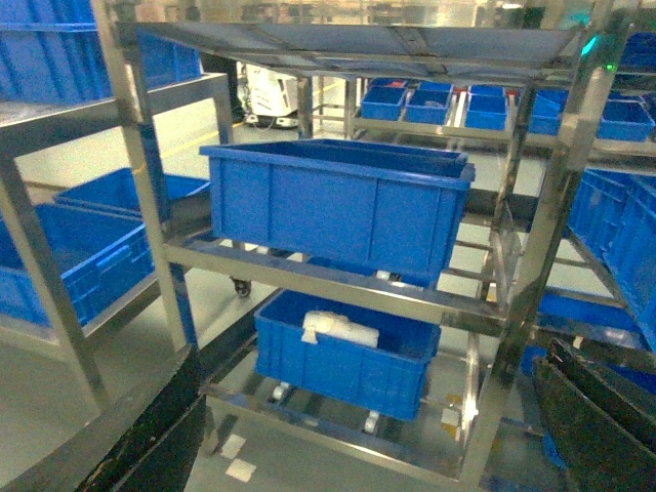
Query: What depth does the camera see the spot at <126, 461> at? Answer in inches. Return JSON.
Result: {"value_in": 2.7}
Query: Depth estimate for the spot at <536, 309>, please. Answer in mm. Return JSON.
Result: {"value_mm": 586}
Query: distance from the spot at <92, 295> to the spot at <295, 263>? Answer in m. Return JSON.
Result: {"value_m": 0.603}
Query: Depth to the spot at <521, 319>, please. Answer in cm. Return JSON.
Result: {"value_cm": 59.9}
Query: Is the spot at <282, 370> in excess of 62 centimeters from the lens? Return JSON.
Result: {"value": true}
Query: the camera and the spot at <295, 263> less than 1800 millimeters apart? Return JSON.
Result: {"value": true}
